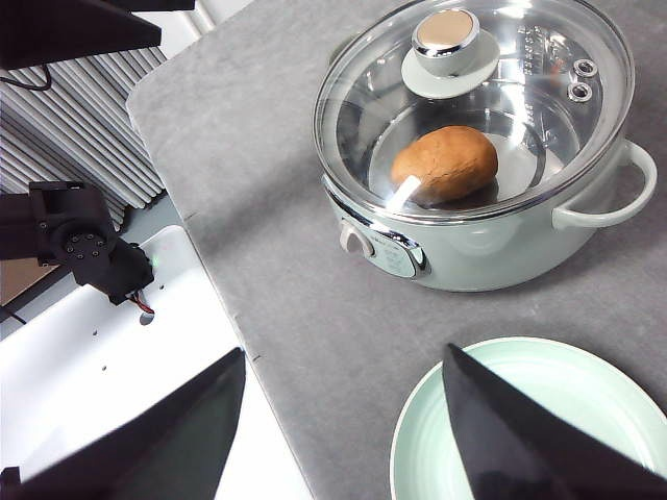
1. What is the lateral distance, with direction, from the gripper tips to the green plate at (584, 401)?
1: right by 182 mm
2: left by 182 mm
1
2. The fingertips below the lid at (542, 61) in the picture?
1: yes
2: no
1
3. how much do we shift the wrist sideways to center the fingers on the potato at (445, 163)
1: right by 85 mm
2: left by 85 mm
1
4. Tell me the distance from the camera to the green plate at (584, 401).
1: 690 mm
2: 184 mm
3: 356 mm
3
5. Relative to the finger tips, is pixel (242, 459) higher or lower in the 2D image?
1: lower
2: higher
1
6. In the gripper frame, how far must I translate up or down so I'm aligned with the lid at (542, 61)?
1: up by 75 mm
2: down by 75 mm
1
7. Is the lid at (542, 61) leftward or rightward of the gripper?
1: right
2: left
1
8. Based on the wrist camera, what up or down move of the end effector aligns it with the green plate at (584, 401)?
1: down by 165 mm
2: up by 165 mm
1
